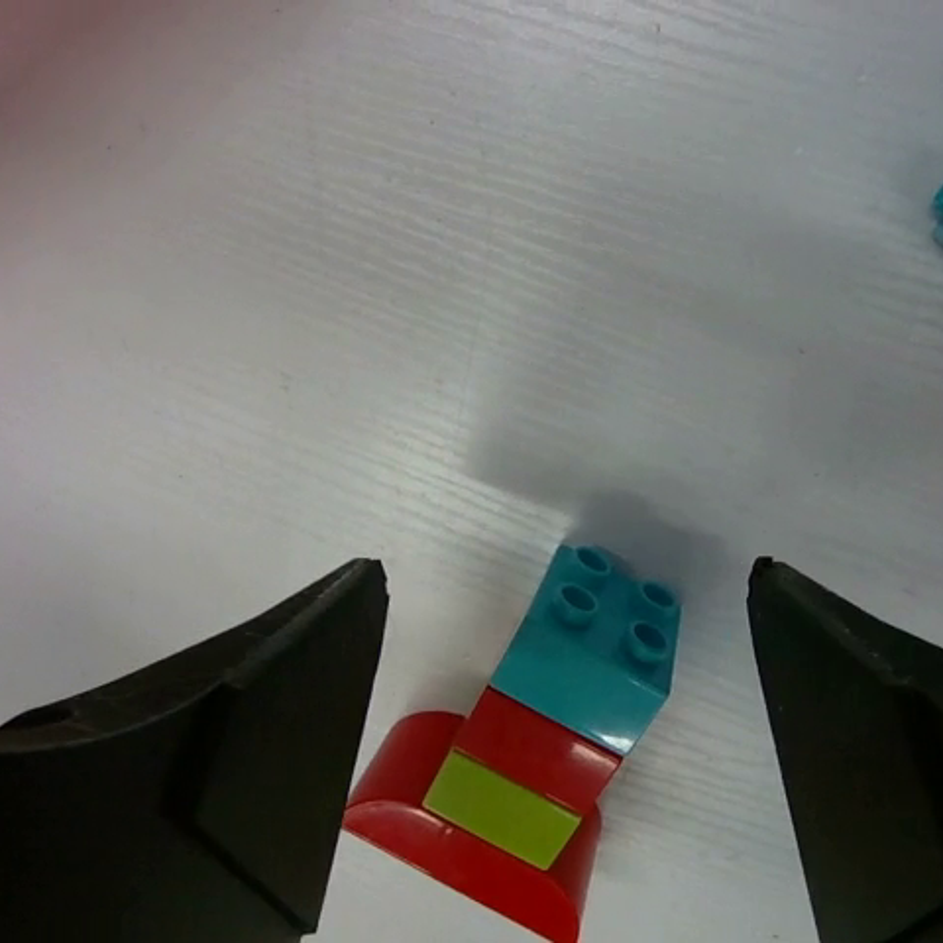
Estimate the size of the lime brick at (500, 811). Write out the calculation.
True span ≈ 3.2 cm
Edge pixels: (436, 778), (565, 845)
Span in the image = √((565 − 436)² + (845 − 778)²) = 145 px
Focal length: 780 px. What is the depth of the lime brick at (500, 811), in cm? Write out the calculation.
Depth = focal length × true span ÷ span in the image = 780 × 3.2 ÷ 145 = 17.2 cm
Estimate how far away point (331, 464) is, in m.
0.179
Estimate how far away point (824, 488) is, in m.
0.157
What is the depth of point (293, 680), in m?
0.104
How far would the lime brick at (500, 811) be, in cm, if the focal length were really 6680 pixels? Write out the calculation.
Depth = focal length × true span ÷ span in the image = 6680 × 3.2 ÷ 145 = 147.4 cm
